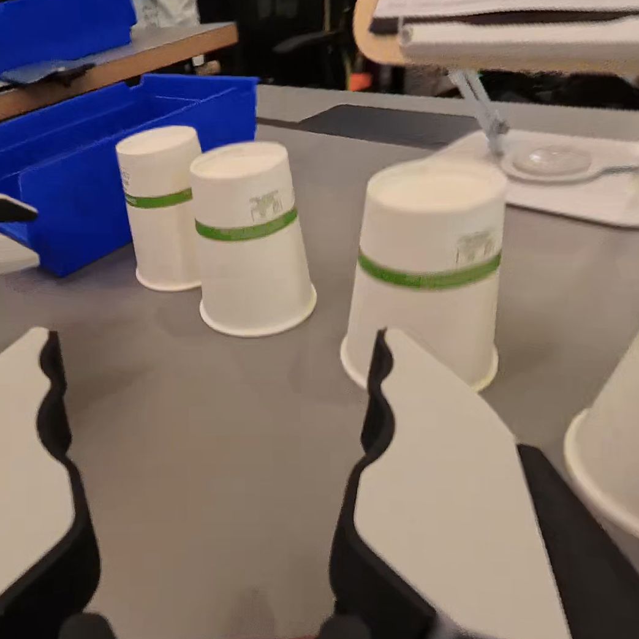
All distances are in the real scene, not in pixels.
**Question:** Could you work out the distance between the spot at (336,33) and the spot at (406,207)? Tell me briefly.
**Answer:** Estimated: 154.8 cm.

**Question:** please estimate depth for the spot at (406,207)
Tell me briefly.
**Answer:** Maybe 24.2 cm.

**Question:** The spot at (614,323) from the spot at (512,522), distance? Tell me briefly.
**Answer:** Estimated: 30.3 cm.

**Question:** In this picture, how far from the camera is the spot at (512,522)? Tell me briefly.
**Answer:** It's about 7.8 cm away.

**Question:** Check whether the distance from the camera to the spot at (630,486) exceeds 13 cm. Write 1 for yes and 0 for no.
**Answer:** 1

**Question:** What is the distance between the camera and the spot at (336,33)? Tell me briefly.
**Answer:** Somewhere near 157.8 cm.

